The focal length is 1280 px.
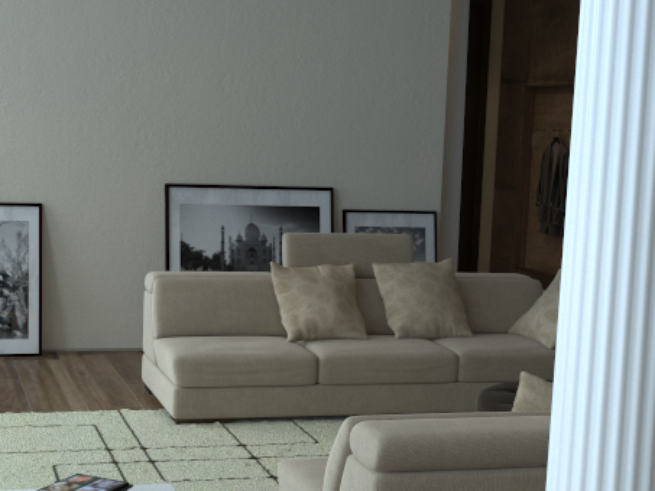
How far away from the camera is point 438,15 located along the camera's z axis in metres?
9.05

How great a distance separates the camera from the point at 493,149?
12.5 meters

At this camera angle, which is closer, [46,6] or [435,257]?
[46,6]

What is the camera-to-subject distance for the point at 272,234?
8765 millimetres

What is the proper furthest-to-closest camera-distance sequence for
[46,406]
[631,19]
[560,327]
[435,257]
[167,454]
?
[435,257] > [46,406] > [167,454] > [560,327] > [631,19]

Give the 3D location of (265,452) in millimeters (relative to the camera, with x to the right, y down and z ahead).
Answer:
(-295, 982, 6047)

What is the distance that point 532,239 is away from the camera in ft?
39.2

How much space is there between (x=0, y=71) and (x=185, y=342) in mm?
2541

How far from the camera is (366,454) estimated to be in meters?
3.72

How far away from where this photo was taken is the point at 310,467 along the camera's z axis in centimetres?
445

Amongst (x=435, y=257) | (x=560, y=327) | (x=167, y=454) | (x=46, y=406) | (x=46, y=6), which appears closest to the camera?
(x=560, y=327)

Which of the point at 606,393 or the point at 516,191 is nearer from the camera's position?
the point at 606,393

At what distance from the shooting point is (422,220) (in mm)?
9145

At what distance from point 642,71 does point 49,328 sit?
7227 millimetres

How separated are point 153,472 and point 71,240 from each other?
3.15 meters

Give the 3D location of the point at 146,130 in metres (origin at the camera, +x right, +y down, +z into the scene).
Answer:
(-1.20, -0.76, 8.51)

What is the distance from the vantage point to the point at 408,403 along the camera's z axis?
6875 mm

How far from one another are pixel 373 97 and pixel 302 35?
665 mm

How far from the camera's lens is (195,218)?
8.61 meters

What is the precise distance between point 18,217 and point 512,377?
3.39m

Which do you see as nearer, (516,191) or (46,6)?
(46,6)

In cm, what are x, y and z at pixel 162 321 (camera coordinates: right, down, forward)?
(-90, 41, 696)

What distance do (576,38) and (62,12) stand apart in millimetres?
4722
